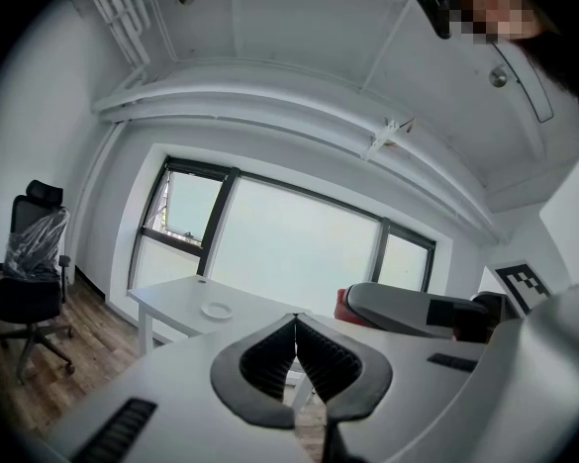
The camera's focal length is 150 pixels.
Am I right that the plate at pixel (216,310) is closer to the camera than the spot at pixel (374,231), or not?
[A] No [B] Yes

[B]

For this image, determine the depth of the spot at pixel (168,276).
[A] 1.27 meters [B] 2.12 meters

[A]

Give me the range from the camera to the spot at pixel (233,182).
[A] 1.93 meters [B] 0.97 meters [C] 1.37 meters

[C]

I'd like the distance from the camera to the spot at pixel (392,141).
[A] 0.87 meters [B] 0.42 meters

[A]

Along the viewing direction, how far away is the spot at pixel (201,189)?
[A] 1.49 meters [B] 5.62 meters [C] 2.90 meters [D] 0.77 meters

[A]

